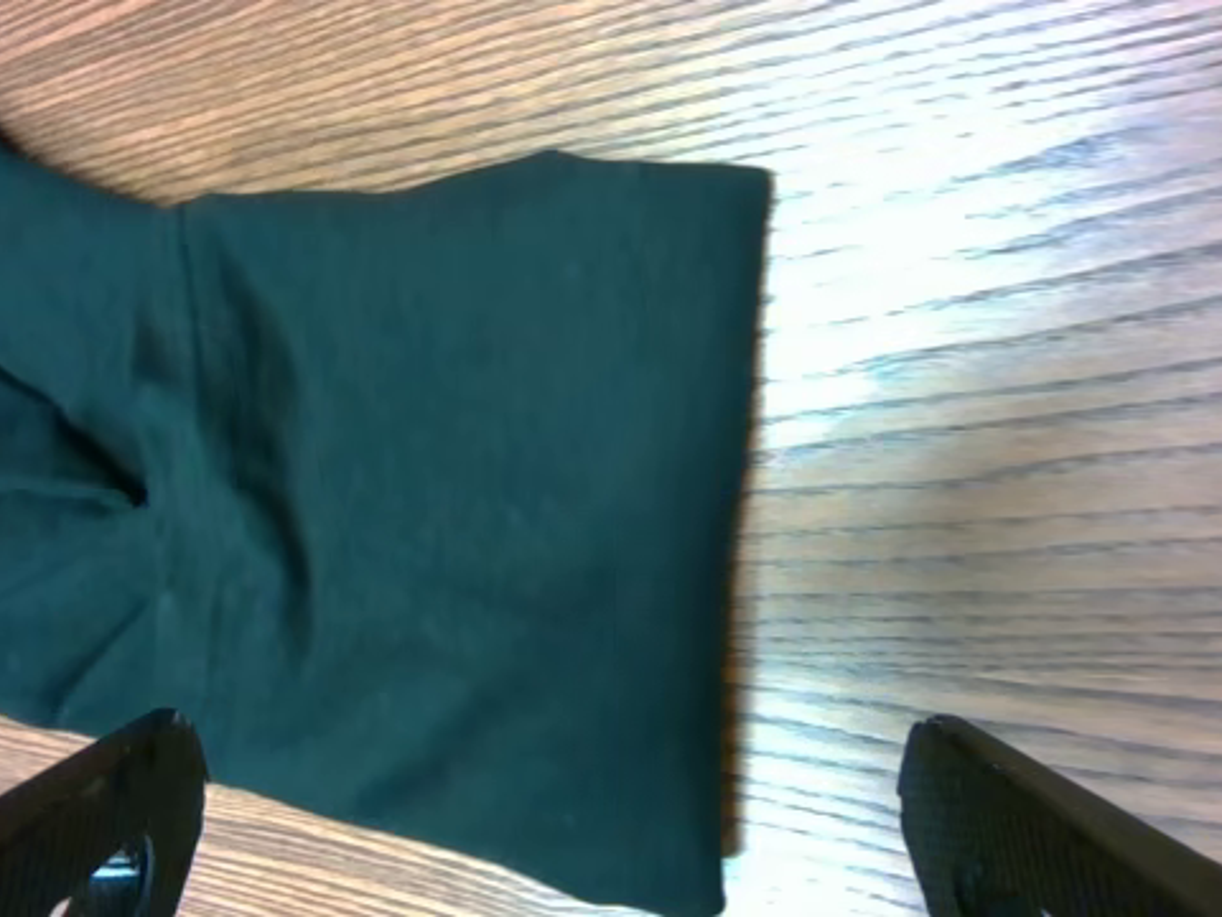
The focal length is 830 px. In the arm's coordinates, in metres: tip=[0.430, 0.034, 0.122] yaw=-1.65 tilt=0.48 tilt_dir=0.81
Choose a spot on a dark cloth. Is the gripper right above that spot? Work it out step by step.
Dark cloth: at (299, 444)
Spot straight below the gripper: (741, 528)
Gap right in the image ≈ -0.137 m
Gap up in the image ≈ 0.015 m
Image right, in the arm's axes = (cos(yaw), sin(yaw)) = (cos(-1.65), sin(-1.65)) = (-0.079, -0.997)
Image up, in the arm's axes = (-sin(yaw), cos(yaw)) = (0.997, -0.079)
Move = gap right * image right + gap up * image up = -0.137 * (-0.079, -0.997) + 0.015 * (0.997, -0.079) = (0.026, 0.135) m
Target = tip + move = (0.430, 0.034) + (0.026, 0.135) = (0.456, 0.169) m
Length of the move = sqrt(0.026^2 + 0.135^2) = 0.137 m
Lined up (within 0.02 m)? 0.137 >= 0.02, so no
